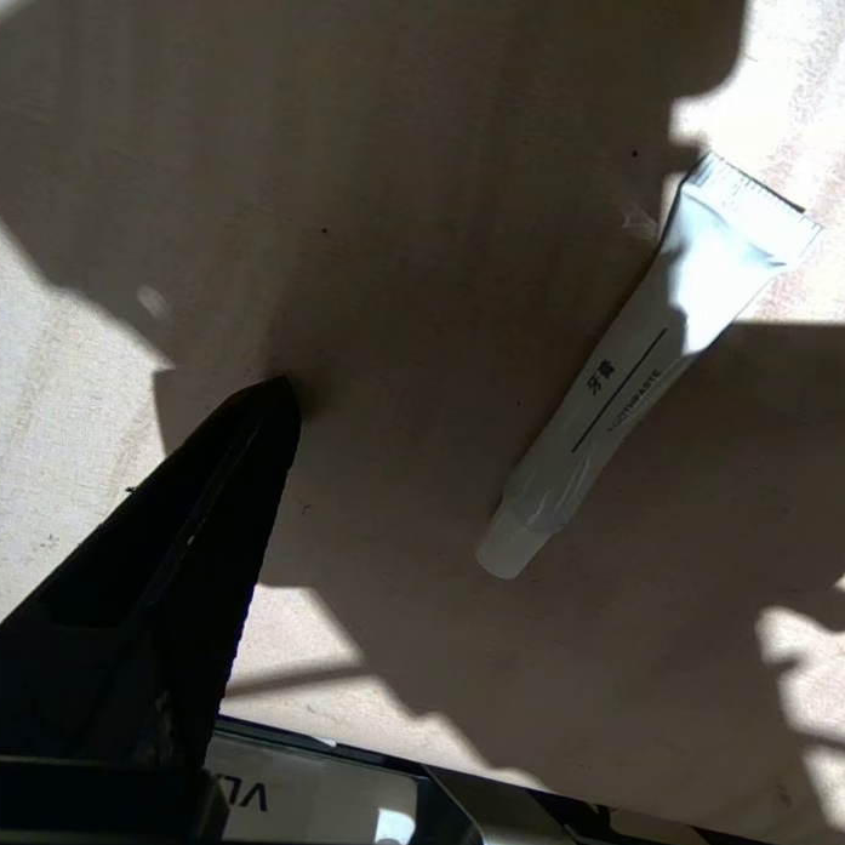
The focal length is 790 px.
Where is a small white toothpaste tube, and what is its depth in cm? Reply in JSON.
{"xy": [640, 376], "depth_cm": 11.6}
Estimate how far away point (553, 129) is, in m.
0.100
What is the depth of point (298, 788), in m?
0.328
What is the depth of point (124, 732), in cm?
6.9
